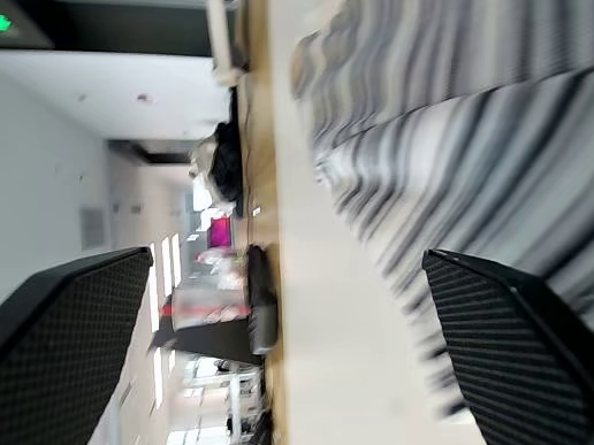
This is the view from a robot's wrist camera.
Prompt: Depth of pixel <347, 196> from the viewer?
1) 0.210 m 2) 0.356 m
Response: 1)

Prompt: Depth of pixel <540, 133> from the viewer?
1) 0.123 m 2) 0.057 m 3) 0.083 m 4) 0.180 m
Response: 3)

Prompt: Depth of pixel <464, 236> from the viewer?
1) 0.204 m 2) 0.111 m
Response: 2)

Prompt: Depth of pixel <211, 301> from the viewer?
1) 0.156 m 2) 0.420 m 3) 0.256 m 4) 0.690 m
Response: 4)

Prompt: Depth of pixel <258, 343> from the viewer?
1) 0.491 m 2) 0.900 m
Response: 1)

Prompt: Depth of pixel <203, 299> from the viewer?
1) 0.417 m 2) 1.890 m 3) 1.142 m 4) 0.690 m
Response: 4)

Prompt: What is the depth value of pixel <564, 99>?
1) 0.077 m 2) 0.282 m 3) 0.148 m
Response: 1)

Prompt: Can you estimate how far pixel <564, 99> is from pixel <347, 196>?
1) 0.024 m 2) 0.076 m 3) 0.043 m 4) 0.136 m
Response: 4)

